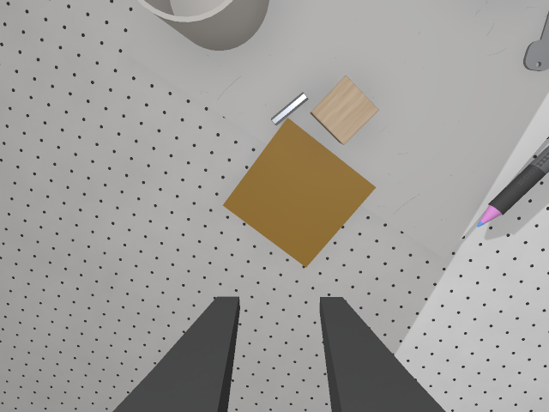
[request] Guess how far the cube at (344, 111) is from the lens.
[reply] 25.3 cm.
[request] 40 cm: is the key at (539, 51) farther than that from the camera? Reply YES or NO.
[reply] NO
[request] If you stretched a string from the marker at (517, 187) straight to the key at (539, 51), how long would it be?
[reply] Around 10.8 cm, point to point.
